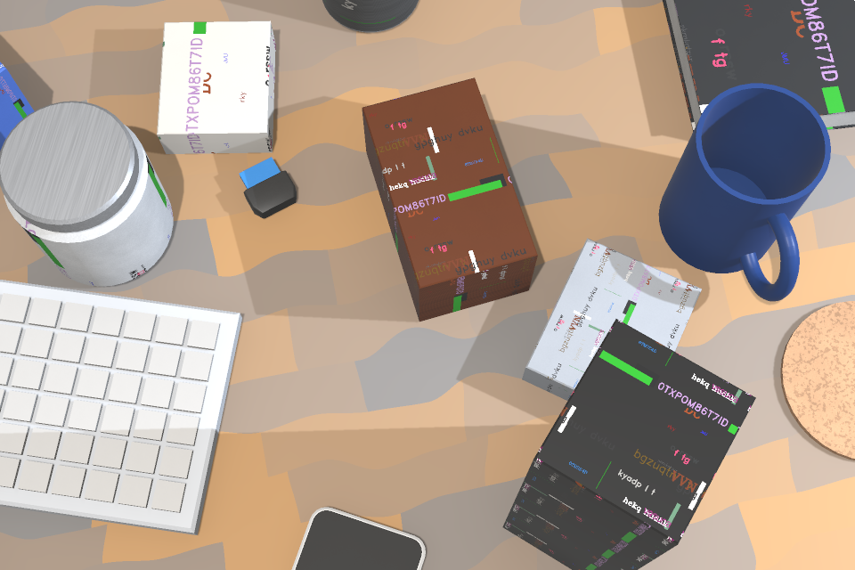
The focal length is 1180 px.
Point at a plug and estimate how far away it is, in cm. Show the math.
Position in the image: (268, 188)
Opposite edges: (256, 165), (279, 210)
Apparent size = sqrt((279 - 256)**2 + (210 - 165)**2) = 51 px
True size ~ 3.3 cm
Depth = focal length * true size / apparent size = 1180 * 3.3 / 51 = 76.4 cm
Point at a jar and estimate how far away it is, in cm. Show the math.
Position in the image: (85, 193)
Opposite edges: (25, 117), (150, 267)
Apparent size = sqrt((150 - 25)**2 + (267 - 117)**2) = 195 px
True size ~ 11.4 cm
Depth = focal length * true size / apparent size = 1180 * 11.4 / 195 = 69.0 cm
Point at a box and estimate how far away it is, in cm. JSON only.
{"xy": [594, 309], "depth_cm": 68.4}
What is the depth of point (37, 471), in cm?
66.3
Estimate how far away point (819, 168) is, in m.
0.635
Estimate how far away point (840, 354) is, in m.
0.701
